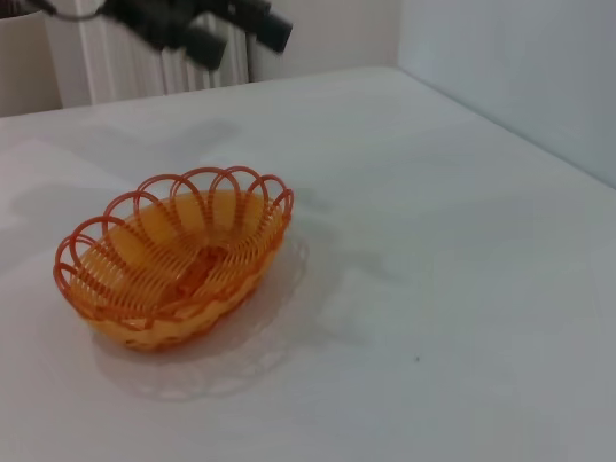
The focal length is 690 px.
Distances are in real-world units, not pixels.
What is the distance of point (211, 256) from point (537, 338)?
21.6 cm

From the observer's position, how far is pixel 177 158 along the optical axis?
0.639 meters

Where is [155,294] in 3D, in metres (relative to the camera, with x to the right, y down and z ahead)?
(-0.098, 0.041, 0.446)

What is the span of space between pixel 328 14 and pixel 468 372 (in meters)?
1.211

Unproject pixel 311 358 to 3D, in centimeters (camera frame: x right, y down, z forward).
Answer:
(0.2, 7.2, 39.1)

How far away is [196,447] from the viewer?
0.335 m

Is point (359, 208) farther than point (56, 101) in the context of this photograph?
No

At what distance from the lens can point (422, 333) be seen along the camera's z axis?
0.409 m

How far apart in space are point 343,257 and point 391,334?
0.298ft

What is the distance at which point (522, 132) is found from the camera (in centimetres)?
66.6

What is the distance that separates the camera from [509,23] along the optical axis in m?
0.655

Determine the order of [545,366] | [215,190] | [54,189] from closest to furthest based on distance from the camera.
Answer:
1. [545,366]
2. [215,190]
3. [54,189]

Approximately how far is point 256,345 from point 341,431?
8.2cm

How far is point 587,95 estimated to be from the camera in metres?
0.582

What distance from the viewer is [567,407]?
356mm

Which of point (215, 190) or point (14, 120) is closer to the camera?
point (215, 190)

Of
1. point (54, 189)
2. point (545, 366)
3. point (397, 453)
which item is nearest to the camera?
point (397, 453)

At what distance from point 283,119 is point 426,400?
0.424 metres

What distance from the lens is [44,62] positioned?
202.1 cm

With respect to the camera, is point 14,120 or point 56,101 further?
point 56,101

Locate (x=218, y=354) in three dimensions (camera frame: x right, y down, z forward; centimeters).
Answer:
(-5.1, 7.1, 39.6)

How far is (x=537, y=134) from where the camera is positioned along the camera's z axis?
2.124 feet

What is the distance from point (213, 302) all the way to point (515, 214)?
263 millimetres
